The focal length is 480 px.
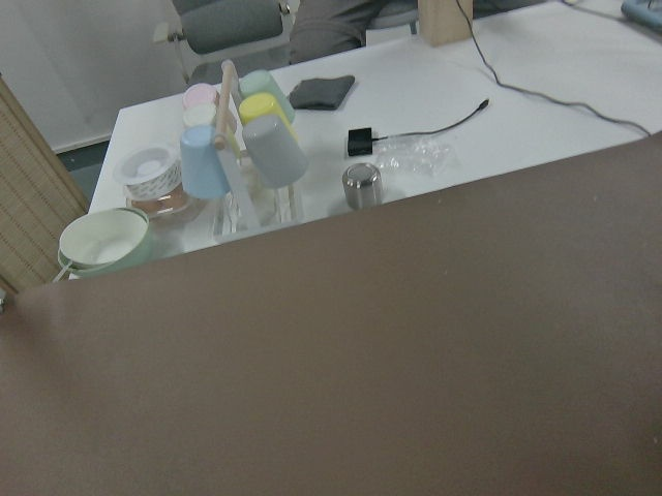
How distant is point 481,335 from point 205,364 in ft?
0.774

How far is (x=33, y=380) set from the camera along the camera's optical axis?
17.75 inches

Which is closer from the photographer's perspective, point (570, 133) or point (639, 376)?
point (639, 376)

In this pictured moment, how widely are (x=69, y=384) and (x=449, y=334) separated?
0.343m

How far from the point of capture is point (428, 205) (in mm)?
504

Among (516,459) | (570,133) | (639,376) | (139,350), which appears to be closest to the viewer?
(516,459)

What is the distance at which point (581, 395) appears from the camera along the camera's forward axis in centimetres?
33.4

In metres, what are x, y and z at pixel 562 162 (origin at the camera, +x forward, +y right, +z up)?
(0.516, 0.247, 0.095)

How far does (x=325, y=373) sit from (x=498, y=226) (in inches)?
8.85

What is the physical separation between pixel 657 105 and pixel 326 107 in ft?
1.639

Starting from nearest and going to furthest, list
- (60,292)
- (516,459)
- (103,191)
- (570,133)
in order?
1. (516,459)
2. (60,292)
3. (570,133)
4. (103,191)

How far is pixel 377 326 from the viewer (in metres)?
0.411

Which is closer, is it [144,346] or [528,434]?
[528,434]

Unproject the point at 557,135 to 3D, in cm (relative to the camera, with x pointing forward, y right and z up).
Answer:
(67.4, 31.6, 16.2)

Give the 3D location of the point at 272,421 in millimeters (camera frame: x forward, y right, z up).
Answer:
(368, -45, -130)

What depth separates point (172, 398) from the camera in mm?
406

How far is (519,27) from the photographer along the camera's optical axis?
892 mm

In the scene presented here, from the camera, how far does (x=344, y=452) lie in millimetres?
339

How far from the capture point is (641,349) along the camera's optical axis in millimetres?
350

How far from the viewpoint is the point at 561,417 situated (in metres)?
0.326

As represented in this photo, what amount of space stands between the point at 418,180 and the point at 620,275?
0.303 m

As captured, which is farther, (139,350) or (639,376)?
(139,350)

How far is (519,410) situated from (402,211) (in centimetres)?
23.6
